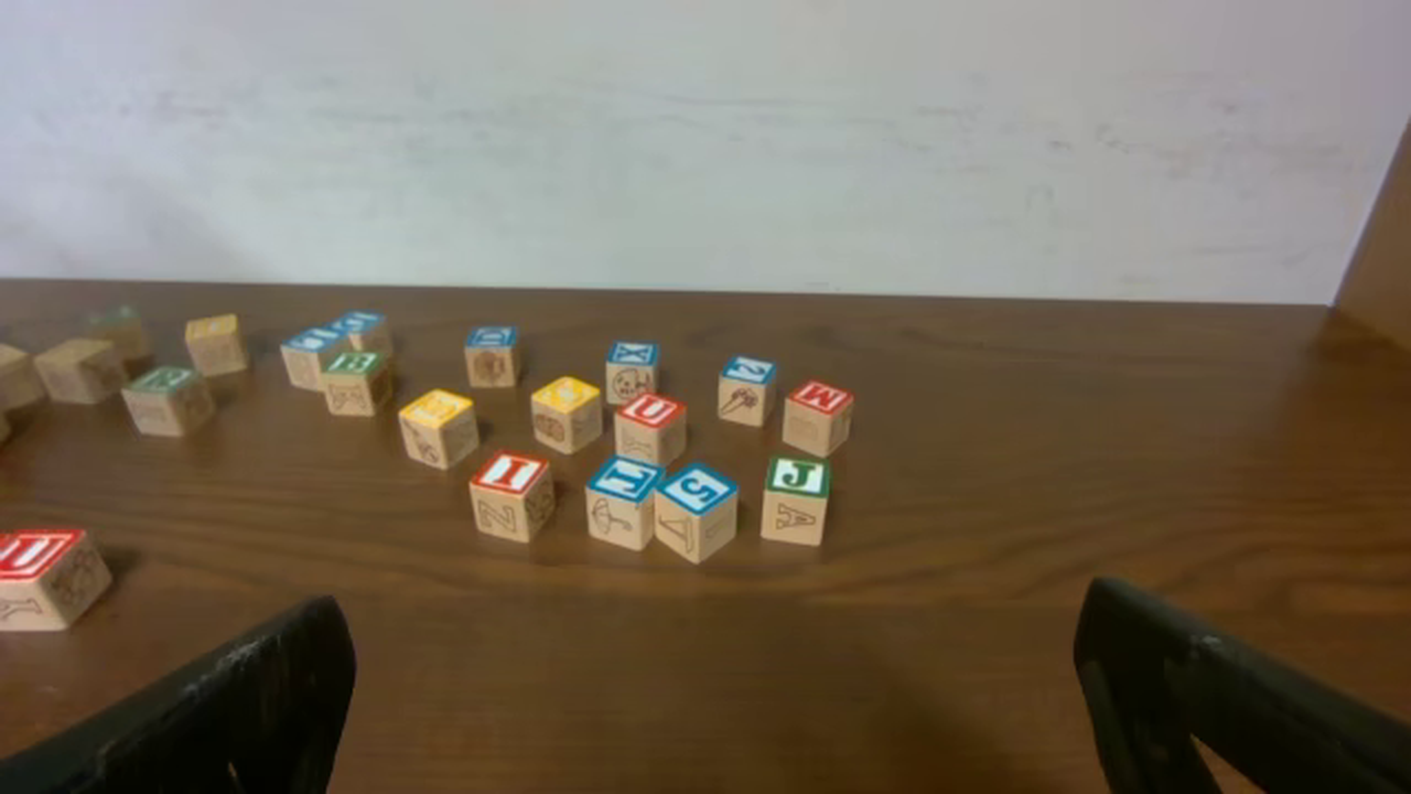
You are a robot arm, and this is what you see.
<question>Reading the picture like a line of English text, which of the green block at (801, 477) or the yellow-topped cube at (565, 406) would you reach last?
A: the yellow-topped cube
B: the green block</question>
<answer>B</answer>
<question>If the arm is centered on the yellow-topped cube at (565, 406) and needs to be centered on the green block at (801, 477), does it move right or left in the camera view?
A: left
B: right</question>
<answer>B</answer>
